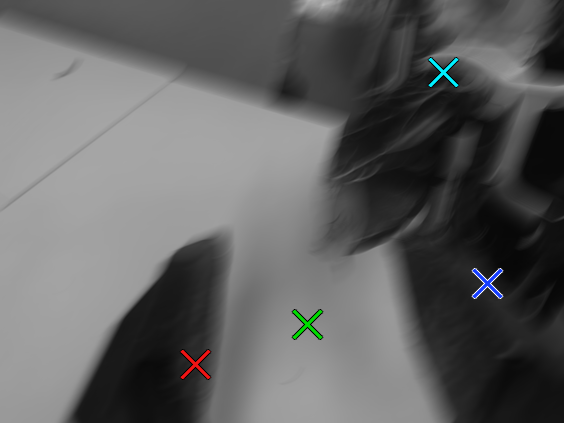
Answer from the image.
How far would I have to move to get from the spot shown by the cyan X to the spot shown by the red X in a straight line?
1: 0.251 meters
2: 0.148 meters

2

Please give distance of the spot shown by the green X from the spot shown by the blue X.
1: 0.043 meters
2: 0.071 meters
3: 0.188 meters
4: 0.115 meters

3

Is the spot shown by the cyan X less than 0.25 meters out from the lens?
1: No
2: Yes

2

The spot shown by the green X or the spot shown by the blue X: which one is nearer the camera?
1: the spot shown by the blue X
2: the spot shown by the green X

1

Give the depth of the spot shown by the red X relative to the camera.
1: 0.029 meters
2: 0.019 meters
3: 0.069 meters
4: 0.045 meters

3

